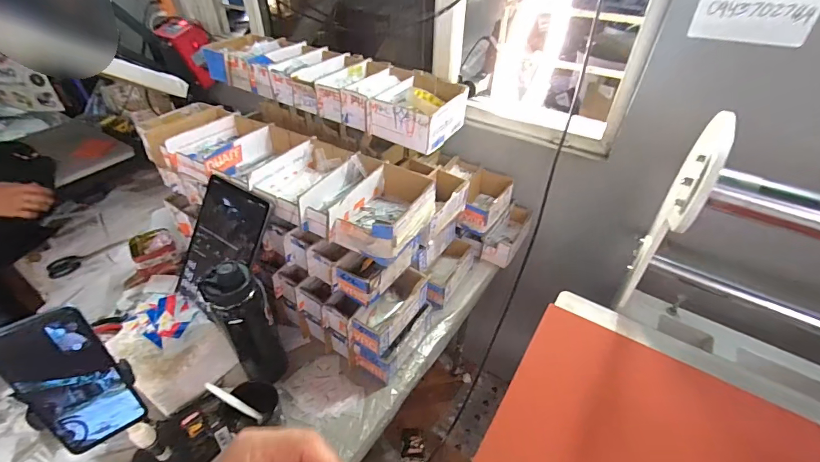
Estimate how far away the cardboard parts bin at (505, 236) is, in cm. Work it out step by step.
Edges: (524, 207), (490, 262)
Real size ≈ 16.2 cm
Size in pixels = √((524 - 490)² + (262 - 207)²) = 65 px
Focal length ≈ 390 px
Depth = focal length × real size / size in pixels = 390 × 16.2 / 65 = 97.2 cm
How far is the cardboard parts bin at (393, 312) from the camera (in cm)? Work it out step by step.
Edges: (417, 271), (354, 345)
Real size ≈ 17.5 cm
Size in pixels = √((417 - 354)² + (345 - 271)²) = 97 px
Depth = focal length × real size / size in pixels = 390 × 17.5 / 97 = 70.4 cm
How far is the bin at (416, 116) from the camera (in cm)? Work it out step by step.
Edges: (373, 97), (459, 129)
Real size ≈ 18.1 cm
Size in pixels = √((459 - 373)² + (129 - 97)²) = 92 px
Depth = focal length × real size / size in pixels = 390 × 18.1 / 92 = 76.7 cm
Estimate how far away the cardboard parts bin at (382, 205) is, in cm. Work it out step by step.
Edges: (346, 248), (422, 174)
Real size ≈ 17.9 cm
Size in pixels = √((422 - 346)² + (248 - 174)²) = 106 px
Depth = focal length × real size / size in pixels = 390 × 17.9 / 106 = 65.9 cm
